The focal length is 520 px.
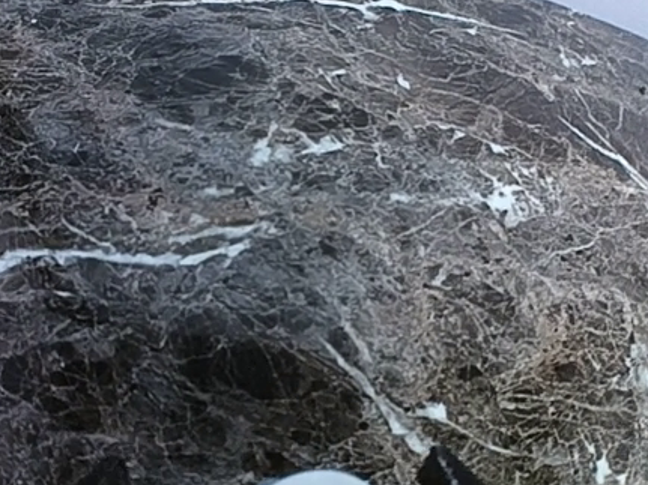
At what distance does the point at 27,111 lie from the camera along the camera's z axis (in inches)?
8.00

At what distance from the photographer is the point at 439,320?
194 millimetres

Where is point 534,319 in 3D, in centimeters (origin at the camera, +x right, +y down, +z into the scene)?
(8.9, 3.3, 20.5)

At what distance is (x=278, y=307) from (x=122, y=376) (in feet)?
0.20

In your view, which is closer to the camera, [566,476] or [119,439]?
[119,439]

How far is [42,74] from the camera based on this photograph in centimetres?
21.8

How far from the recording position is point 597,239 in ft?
0.79

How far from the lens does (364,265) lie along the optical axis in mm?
200

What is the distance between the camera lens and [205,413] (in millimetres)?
156

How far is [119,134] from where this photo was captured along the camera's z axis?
8.19 inches

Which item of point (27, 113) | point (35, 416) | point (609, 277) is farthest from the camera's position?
point (609, 277)

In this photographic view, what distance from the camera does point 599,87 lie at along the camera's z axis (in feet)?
1.07

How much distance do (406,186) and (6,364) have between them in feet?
0.58

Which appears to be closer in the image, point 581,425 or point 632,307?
point 581,425

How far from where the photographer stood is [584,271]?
22.6 centimetres

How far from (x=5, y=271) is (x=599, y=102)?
0.36 m

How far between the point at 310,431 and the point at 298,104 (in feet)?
0.50

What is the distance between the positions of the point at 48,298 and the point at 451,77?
239 mm

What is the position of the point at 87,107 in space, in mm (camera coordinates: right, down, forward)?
(-107, -61, 212)

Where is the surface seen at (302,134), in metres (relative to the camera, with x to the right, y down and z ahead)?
(-0.009, -0.049, 0.231)

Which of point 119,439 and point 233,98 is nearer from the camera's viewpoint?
point 119,439

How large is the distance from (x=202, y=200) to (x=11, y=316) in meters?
0.09

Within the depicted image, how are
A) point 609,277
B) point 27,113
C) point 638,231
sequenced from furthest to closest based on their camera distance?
point 638,231
point 609,277
point 27,113
